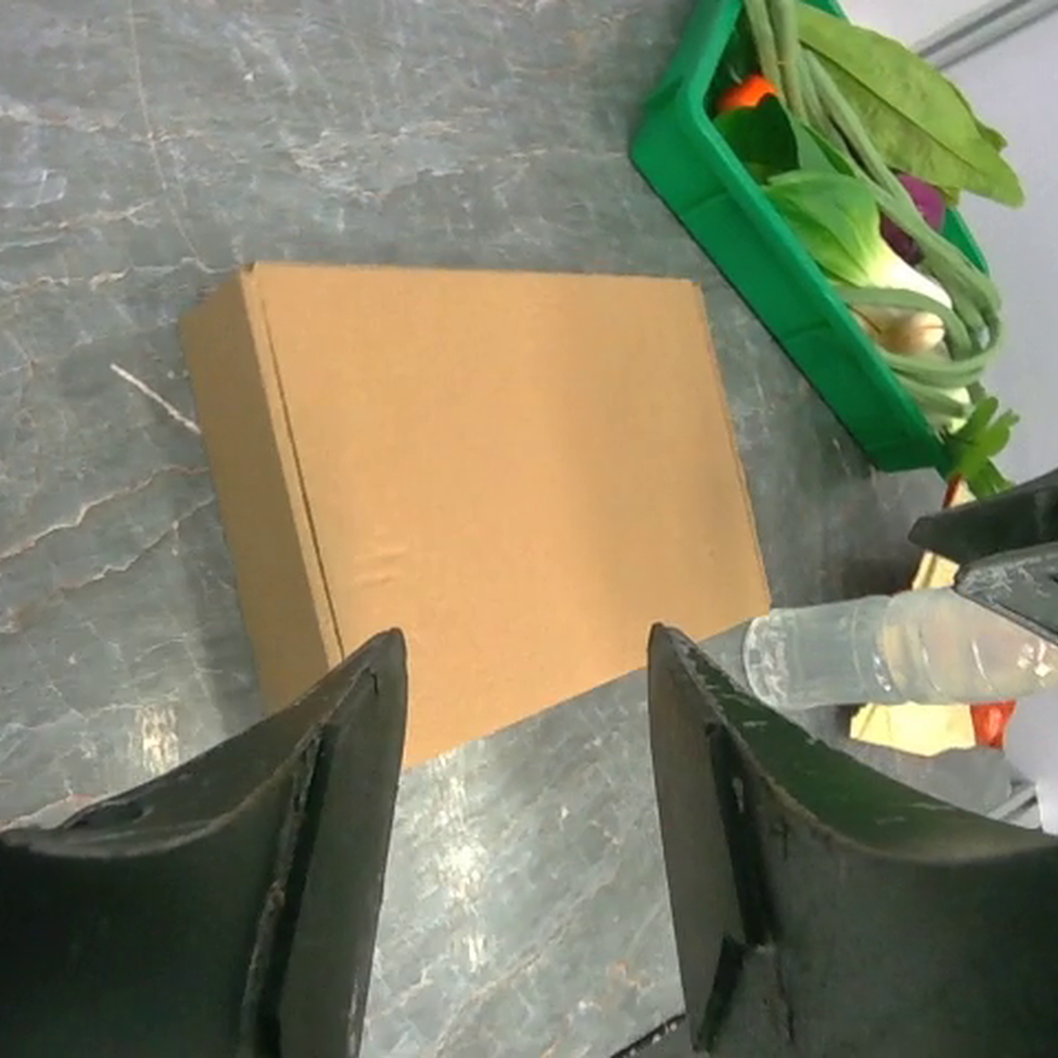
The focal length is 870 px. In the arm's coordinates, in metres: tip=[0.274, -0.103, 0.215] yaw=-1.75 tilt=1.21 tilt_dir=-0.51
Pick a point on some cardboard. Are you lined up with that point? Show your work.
Cardboard: at (481, 461)
Spot straight below the gripper: (143, 689)
Offset right in the picture ~ 0.101 m
Offset up in the picture ~ 0.088 m
Picture right, in the arm's axes = (cos(yaw), sin(yaw)) = (cos(-1.75), sin(-1.75)) = (-0.178, -0.984)
Picture up, in the arm's axes = (-sin(yaw), cos(yaw)) = (0.984, -0.178)
Move = offset right * picture right + offset up * picture up = 0.101 * (-0.178, -0.984) + 0.088 * (0.984, -0.178) = (0.069, -0.115) m
Target = tip + move = (0.274, -0.103) + (0.069, -0.115) = (0.343, -0.218) m
Length of the move = sqrt(0.069**2 + (-0.115)**2) = 0.134 m
Lined up (within 0.02 m)? 0.134 >= 0.02, so no
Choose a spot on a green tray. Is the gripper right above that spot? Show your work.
Green tray: at (682, 153)
Spot straight below the gripper: (143, 689)
Offset right in the picture ~ 0.265 m
Offset up in the picture ~ 0.319 m
Picture right, in the arm's axes = (cos(yaw), sin(yaw)) = (cos(-1.75), sin(-1.75)) = (-0.178, -0.984)
Picture up, in the arm's axes = (-sin(yaw), cos(yaw)) = (0.984, -0.178)
Move = offset right * picture right + offset up * picture up = 0.265 * (-0.178, -0.984) + 0.319 * (0.984, -0.178) = (0.267, -0.318) m
Target = tip + move = (0.274, -0.103) + (0.267, -0.318) = (0.541, -0.421) m
Length of the move = sqrt(0.267**2 + (-0.318)**2) = 0.415 m
Lined up (within 0.02 m)? 0.415 >= 0.02, so no
